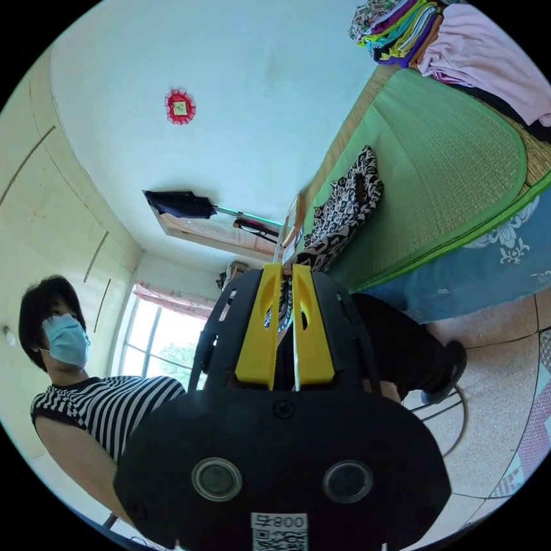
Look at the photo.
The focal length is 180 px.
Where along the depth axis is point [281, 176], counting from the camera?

160.9 centimeters.

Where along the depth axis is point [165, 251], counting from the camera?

397.0 centimeters.

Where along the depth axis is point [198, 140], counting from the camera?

132.6 centimeters.

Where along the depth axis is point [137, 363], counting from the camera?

375.1 centimeters.

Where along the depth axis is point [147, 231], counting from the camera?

323.6 centimeters.

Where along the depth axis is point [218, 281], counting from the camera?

375.6 centimeters.

